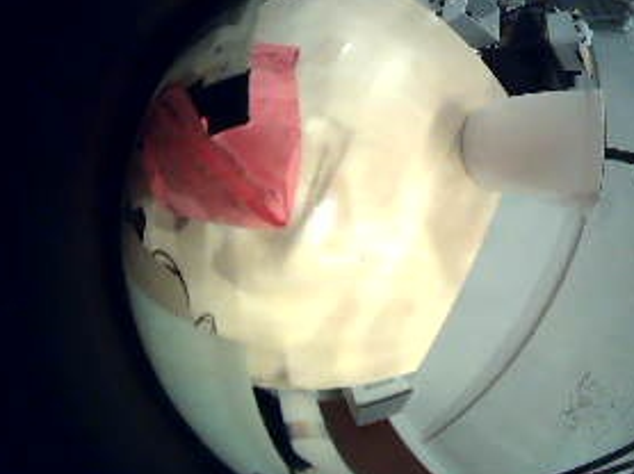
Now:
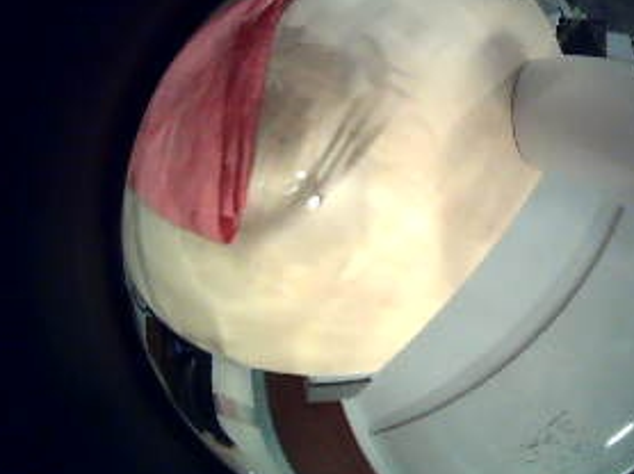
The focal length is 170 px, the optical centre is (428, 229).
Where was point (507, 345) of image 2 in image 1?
[521, 326]
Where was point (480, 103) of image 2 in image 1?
[437, 167]
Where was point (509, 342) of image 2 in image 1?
[523, 323]
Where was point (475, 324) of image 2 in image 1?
[490, 315]
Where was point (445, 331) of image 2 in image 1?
[466, 328]
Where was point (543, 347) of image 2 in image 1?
[553, 320]
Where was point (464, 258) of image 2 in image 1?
[456, 265]
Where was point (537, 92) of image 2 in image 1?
[474, 146]
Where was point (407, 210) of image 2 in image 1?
[409, 247]
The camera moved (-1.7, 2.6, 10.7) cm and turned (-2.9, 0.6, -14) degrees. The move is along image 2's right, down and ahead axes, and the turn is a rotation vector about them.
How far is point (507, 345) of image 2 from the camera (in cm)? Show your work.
Same point in image 1: (521, 326)
Lens distortion: too large to triangulate
Estimated depth ≈ 55.6 cm
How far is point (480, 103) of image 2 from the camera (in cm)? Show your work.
Same point in image 1: (437, 167)
Lens distortion: too large to triangulate
Estimated depth ≈ 14.7 cm
